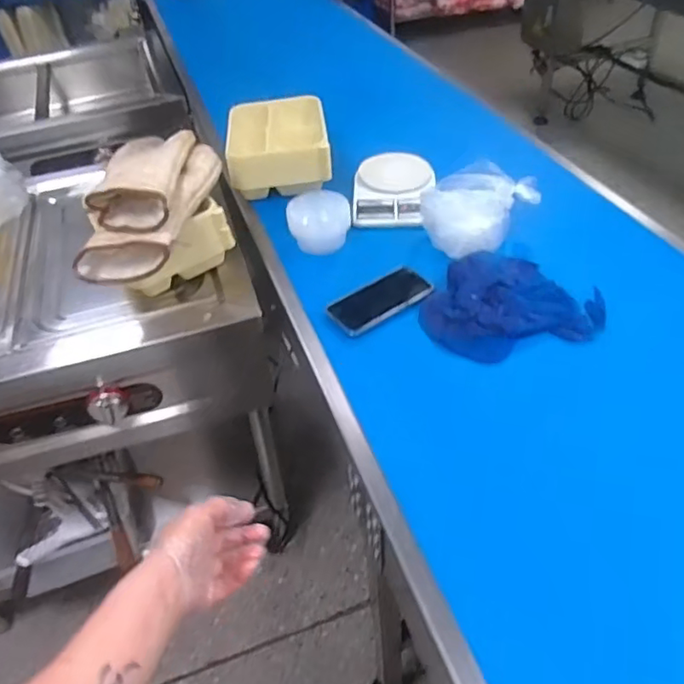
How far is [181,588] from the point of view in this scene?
433mm

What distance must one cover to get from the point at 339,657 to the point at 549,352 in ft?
2.733

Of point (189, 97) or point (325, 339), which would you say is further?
point (189, 97)

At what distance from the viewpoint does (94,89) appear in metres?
2.168

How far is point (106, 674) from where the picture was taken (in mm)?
365

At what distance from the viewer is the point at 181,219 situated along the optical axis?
2.954ft

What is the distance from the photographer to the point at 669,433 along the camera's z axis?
2.332 feet

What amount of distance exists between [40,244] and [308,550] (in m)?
0.893

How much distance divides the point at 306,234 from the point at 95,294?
0.387 m

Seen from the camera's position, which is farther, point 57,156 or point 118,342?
point 57,156

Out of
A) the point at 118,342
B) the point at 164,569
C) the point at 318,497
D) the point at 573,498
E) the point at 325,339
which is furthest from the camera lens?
the point at 318,497

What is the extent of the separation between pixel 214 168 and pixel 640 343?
69.4cm

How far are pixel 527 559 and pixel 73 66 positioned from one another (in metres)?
2.164

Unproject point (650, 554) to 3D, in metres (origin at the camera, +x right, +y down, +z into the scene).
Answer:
(0.339, 0.233, 0.676)

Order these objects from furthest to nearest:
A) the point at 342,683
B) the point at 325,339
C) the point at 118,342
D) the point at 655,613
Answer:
1. the point at 342,683
2. the point at 118,342
3. the point at 325,339
4. the point at 655,613

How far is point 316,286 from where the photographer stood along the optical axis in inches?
37.00

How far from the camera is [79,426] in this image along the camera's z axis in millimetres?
999

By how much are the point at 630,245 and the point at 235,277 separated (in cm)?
63.7

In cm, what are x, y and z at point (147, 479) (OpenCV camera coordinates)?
(-40.3, 28.4, 125.7)

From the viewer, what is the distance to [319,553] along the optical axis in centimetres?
142.6

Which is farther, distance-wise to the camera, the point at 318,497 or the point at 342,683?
the point at 318,497

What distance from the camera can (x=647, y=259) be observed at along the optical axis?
922 millimetres

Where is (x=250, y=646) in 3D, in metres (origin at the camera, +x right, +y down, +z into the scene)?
(-0.198, 0.660, 1.328)
